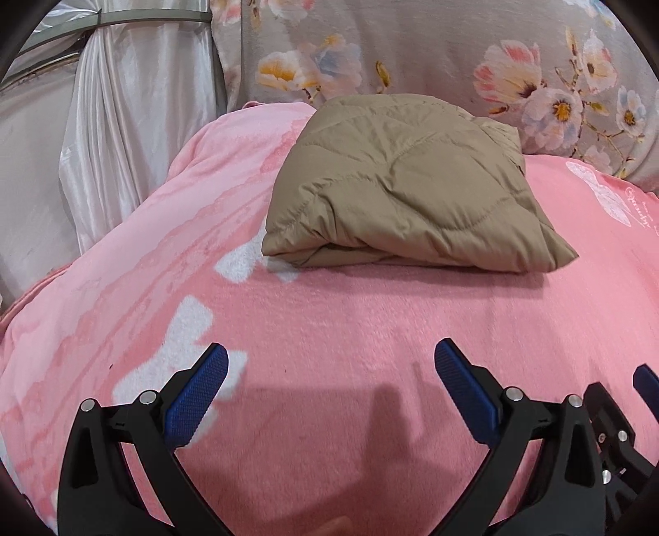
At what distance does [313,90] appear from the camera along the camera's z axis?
56.8 cm

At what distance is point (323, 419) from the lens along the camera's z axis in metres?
0.119

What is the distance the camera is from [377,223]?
15.4 cm

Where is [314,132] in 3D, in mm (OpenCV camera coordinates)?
(-15, -133, 227)

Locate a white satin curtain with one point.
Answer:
(111, 136)

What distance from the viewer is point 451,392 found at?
88mm

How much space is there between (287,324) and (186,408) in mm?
108

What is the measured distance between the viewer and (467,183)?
0.505 ft

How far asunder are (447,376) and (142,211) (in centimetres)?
50.4

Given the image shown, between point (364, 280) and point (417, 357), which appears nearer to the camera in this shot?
point (417, 357)

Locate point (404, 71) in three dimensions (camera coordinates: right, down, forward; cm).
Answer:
(17.3, -45.2, 44.0)

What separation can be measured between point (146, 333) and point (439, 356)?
0.221 m

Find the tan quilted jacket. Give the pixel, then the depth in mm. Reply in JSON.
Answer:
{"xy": [408, 182], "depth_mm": 159}

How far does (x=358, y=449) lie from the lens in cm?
10.4

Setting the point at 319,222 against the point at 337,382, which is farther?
the point at 319,222

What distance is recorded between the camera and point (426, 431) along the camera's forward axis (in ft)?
0.347

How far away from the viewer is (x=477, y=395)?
0.067 m

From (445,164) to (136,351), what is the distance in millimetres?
289

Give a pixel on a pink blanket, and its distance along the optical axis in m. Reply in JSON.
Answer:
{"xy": [350, 313], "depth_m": 0.173}
